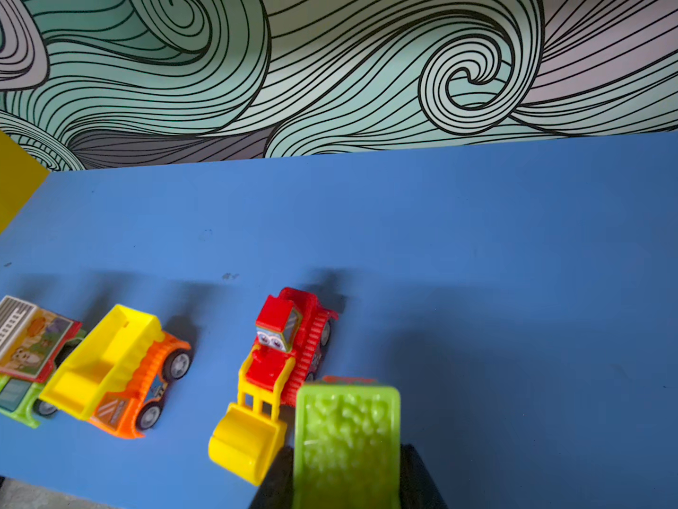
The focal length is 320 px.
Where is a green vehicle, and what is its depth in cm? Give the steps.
Position in the image: (346, 419)
Edges: (293, 475), (400, 475)
Size in the image = 400 − 293 = 107 px
Physical size ≈ 2.5 cm
Distance from the camera = focal length × physical size ÷ size in the image = 320 × 2.5 ÷ 107 = 7.5 cm
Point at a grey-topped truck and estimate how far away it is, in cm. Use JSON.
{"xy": [17, 344], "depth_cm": 14.8}
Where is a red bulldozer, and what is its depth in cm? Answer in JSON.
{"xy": [277, 354], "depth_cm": 13.1}
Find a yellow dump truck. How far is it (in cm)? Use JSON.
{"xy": [116, 369], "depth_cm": 13.1}
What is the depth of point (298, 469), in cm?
7.4
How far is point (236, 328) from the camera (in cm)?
16.3
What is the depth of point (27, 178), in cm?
26.3
